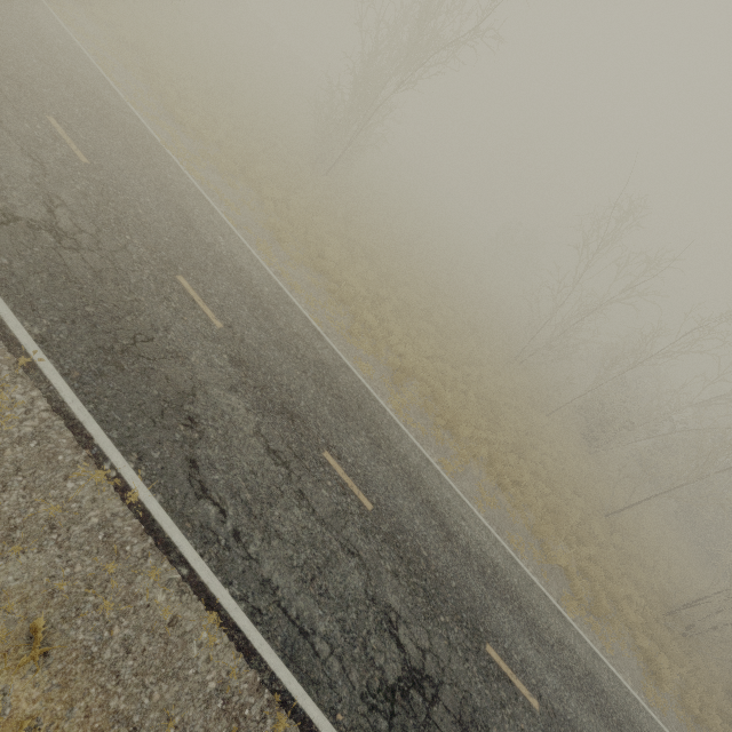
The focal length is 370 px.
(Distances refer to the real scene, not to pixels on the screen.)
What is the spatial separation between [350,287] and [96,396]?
10730 millimetres

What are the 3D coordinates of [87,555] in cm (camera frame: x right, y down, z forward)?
(-399, 271, 524)

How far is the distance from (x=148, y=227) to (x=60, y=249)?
253cm

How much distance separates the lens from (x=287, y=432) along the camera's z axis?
8.59 metres

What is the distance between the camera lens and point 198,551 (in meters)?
6.02

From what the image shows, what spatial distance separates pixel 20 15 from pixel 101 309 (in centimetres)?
1286

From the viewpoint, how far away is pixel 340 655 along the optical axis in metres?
6.40

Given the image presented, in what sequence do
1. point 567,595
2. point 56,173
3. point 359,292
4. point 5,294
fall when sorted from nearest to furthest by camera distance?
1. point 5,294
2. point 56,173
3. point 567,595
4. point 359,292

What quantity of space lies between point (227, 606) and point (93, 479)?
2.93 metres

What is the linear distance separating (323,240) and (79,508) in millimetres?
14606

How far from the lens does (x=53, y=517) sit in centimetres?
525

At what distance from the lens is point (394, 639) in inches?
283

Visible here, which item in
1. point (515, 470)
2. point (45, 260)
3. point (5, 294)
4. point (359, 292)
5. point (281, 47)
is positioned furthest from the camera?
point (281, 47)

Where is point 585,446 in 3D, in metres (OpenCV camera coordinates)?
(14.11, 5.19, 23.58)

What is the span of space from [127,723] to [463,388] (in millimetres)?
14817

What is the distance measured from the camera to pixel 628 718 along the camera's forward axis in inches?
405

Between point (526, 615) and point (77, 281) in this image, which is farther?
point (526, 615)

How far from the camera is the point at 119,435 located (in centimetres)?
631

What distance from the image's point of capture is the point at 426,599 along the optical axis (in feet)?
27.0

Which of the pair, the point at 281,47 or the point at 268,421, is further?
the point at 281,47

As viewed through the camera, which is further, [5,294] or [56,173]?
[56,173]
